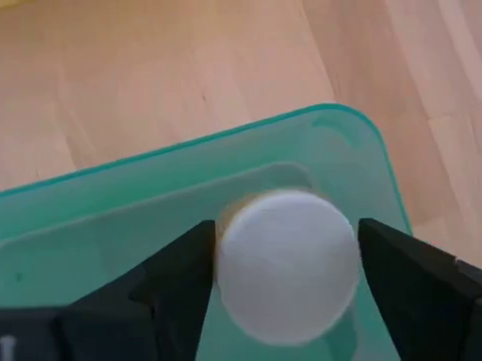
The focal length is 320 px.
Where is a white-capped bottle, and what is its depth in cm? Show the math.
Location: (285, 263)
Edge pixels: (214, 267), (359, 267)
Apparent span = 359 - 214 = 145 px
Real span: about 4.3 cm
Depth = focal length * real span / apparent span = 320 * 4.3 / 145 = 9.5 cm
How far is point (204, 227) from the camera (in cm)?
9.8
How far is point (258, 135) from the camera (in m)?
0.17
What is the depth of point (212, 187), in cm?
16.5
